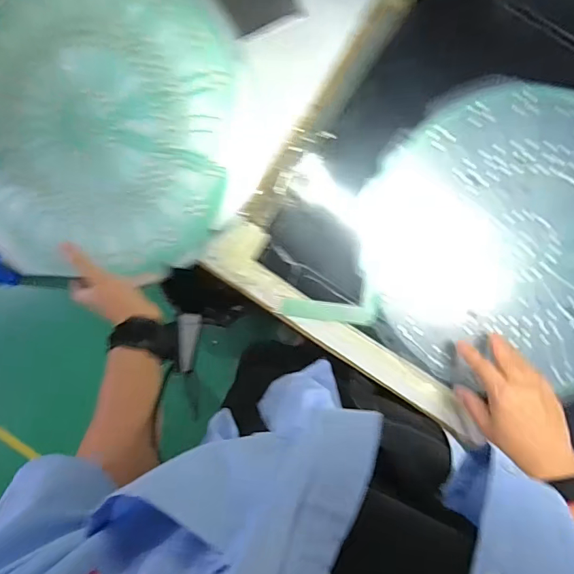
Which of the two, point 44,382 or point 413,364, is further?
point 44,382

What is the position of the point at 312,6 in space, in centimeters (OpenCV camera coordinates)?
(2.7, -32.2, 56.5)

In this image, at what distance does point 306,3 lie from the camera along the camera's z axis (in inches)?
22.23

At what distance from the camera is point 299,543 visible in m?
0.19

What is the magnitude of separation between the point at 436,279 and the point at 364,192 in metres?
0.14

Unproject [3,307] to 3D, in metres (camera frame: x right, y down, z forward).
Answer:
(-1.089, 0.085, 1.611)

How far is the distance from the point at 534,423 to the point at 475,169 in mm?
292

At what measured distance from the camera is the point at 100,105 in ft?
1.70

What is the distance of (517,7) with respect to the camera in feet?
1.80

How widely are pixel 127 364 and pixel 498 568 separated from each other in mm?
379

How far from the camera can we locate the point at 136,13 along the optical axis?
517 mm

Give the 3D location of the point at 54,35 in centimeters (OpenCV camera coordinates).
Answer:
(-26.0, -27.3, 51.2)

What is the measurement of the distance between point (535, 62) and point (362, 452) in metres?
0.53

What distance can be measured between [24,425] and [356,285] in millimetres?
1775

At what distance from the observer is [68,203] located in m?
0.53

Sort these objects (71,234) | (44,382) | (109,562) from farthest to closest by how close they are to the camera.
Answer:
1. (44,382)
2. (71,234)
3. (109,562)

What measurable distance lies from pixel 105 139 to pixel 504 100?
0.46 meters

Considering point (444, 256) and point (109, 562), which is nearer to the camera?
point (109, 562)

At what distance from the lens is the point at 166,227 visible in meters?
0.53

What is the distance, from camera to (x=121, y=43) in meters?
0.52

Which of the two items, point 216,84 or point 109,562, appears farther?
point 216,84

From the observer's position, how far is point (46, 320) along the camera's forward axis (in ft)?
5.67

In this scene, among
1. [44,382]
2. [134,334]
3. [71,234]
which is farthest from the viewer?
[44,382]
